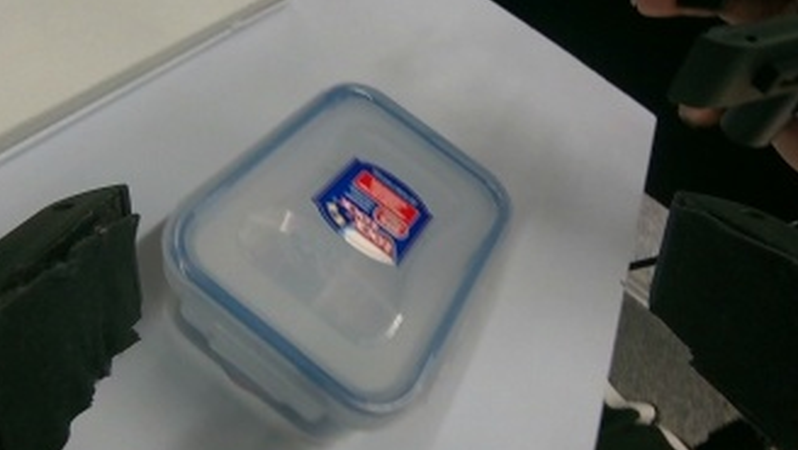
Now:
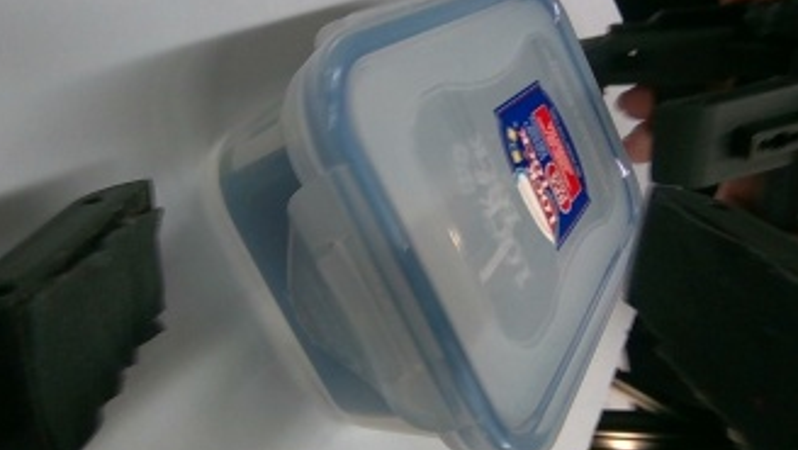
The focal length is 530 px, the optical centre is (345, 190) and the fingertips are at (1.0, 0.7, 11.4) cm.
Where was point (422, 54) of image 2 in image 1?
[242, 195]
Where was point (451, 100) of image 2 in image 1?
[272, 213]
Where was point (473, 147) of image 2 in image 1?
[296, 232]
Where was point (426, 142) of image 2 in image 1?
[256, 247]
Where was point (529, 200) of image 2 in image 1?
[359, 244]
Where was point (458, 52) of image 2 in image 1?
[273, 178]
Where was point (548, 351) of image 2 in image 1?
[410, 336]
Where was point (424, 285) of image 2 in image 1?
[269, 331]
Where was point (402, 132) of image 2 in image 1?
[235, 250]
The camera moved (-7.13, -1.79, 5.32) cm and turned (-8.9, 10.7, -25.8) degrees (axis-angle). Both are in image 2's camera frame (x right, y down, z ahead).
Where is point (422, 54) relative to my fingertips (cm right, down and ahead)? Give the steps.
Same point in image 1: (242, 195)
Lens distortion: small
Corrected for the turn = (242, 195) rotated by (8.9, -10.7, 25.8) degrees = (163, 41)
Shift in x = 163 - 422 = -259 px
Pixels from centre = 163 - 345 = -182 px
Depth = (focal length · move right - pixels from centre · move ahead) / shift = (530 · (-7.13) - (-182) · 5.32) / (-259) = (-3778.9 - (-968.24)) / (-259) = -2810.66 / (-259) = 10.9 cm
Right of the camera = (x - centre x) · depth / focal length = (422 - 345) · 10.9 / 530 = 1.6 cm
Down from the camera = (y - centre y) · depth / focal length = (54 - 190) · 10.9 / 530 = -2.8 cm
From the fingertips = (right, down, depth) - fingertips = (1.6, -2.8, 10.9) - (1.0, 0.7, 11.4) = (0.6, -3.5, -0.5) cm
Between the fingers? no
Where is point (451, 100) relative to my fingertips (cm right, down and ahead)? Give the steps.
Same point in image 1: (272, 213)
Lens distortion: small
Corrected for the turn = (272, 213) rotated by (8.9, -10.7, 25.8) degrees = (185, 73)
Shift in x = 185 - 451 = -266 px
Pixels from centre = 185 - 345 = -160 px
Depth = (focal length · move right - pixels from centre · move ahead) / shift = (530 · (-7.13) - (-160) · 5.32) / (-266) = (-3778.9 - (-851.2)) / (-266) = -2927.7 / (-266) = 11.0 cm
Right of the camera = (x - centre x) · depth / focal length = (451 - 345) · 11.0 / 530 = 2.2 cm
Down from the camera = (y - centre y) · depth / focal length = (100 - 190) · 11.0 / 530 = -1.9 cm
From the fingertips = (right, down, depth) - fingertips = (2.2, -1.9, 11.0) - (1.0, 0.7, 11.4) = (1.2, -2.6, -0.4) cm
Between the fingers? no
